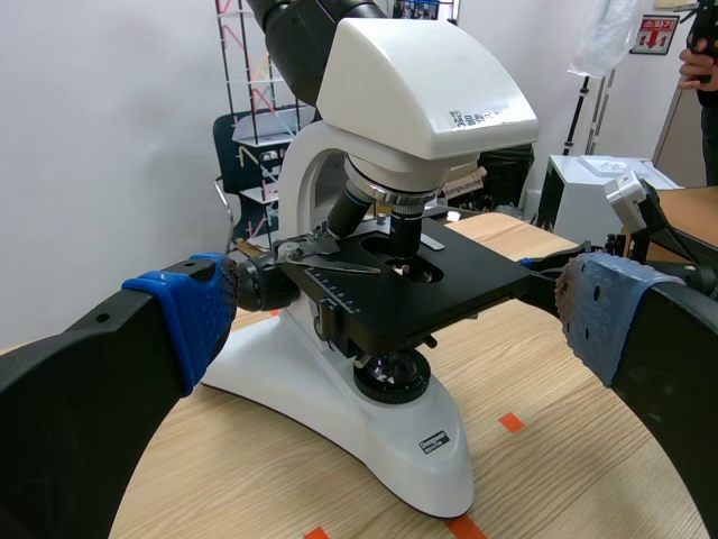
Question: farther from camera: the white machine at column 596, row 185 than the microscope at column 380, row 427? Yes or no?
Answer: Yes

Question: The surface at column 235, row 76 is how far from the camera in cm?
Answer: 136.2

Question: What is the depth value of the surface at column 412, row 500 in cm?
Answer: 33.3

